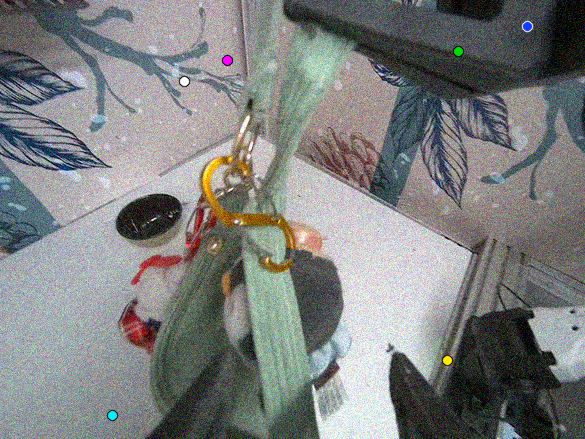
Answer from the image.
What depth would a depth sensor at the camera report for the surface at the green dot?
Estimated at 7.2 centimetres.
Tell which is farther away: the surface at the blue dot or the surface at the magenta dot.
The surface at the magenta dot is more distant.
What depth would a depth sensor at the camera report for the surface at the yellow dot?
I'd say 40.7 centimetres.
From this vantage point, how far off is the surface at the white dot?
Somewhere near 68.7 centimetres.
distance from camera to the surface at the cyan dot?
Close to 36.7 centimetres.
